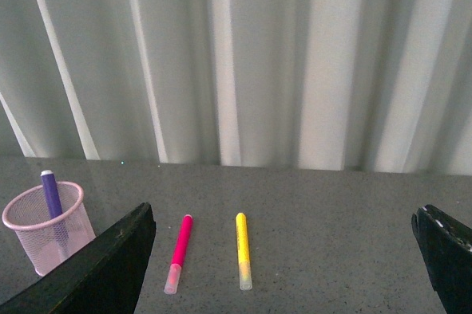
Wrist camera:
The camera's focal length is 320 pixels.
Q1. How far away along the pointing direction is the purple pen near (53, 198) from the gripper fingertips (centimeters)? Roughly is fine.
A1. 24 centimetres.

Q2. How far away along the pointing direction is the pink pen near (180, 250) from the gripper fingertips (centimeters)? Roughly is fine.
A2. 24 centimetres.

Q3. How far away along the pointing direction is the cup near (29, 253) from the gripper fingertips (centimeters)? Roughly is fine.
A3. 20 centimetres.

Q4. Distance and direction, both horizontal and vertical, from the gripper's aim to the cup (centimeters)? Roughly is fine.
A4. Left by 29 centimetres / down by 25 centimetres.

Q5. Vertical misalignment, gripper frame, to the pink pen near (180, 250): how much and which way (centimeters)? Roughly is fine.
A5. Down by 29 centimetres.

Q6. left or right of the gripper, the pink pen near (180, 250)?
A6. Left.

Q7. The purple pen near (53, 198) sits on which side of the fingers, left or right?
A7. Left.

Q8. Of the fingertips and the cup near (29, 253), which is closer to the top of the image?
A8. The fingertips.

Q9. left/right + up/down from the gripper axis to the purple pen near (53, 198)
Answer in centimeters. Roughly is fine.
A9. Left by 27 centimetres / down by 20 centimetres.

